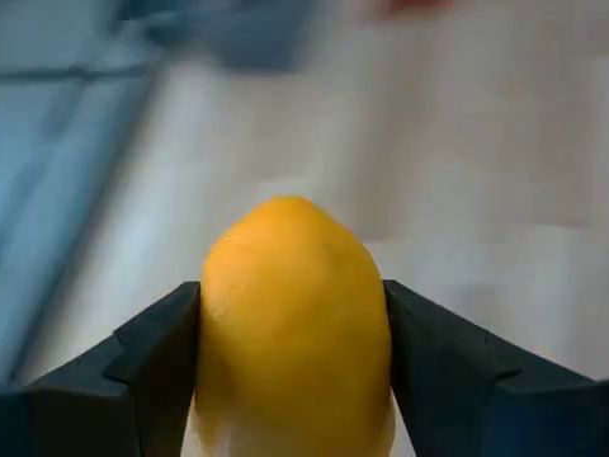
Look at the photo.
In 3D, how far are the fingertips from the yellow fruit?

31 mm from the fingertips.

